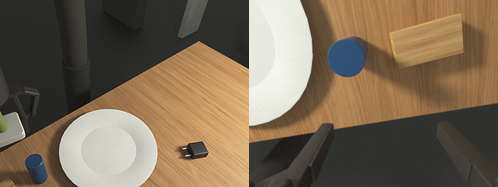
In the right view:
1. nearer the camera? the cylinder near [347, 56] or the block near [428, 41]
The cylinder.
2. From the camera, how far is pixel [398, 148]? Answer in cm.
106.5 centimeters.
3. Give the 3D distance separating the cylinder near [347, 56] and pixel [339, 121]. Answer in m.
0.131 meters.
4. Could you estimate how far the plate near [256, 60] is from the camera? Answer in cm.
20.0 centimeters.
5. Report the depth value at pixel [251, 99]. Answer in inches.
8.4 inches.
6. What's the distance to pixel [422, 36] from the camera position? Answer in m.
0.171 meters.
